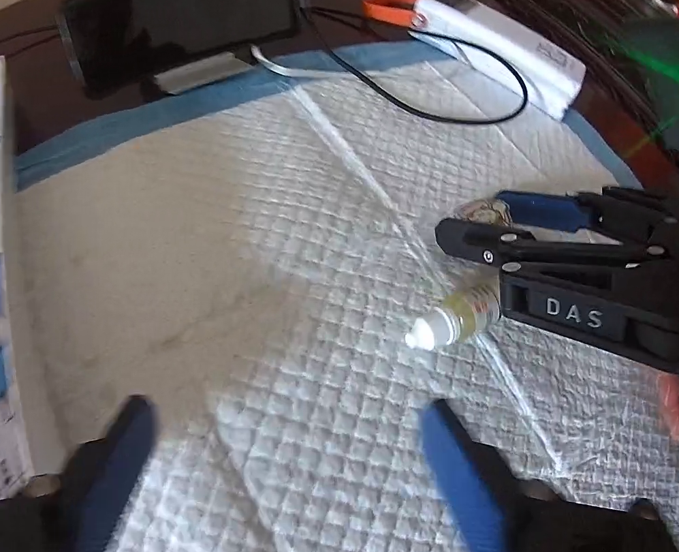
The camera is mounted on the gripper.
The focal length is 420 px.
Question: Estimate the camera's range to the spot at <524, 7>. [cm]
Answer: I'd estimate 60.1 centimetres.

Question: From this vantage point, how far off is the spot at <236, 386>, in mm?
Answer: It's roughly 161 millimetres from the lens.

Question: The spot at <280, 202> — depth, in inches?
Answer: Its depth is about 8.1 inches.

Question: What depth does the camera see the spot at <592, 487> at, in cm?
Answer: About 16.0 centimetres.

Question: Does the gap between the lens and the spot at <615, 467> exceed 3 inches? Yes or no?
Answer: yes

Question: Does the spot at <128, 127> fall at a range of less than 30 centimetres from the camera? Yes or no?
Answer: yes

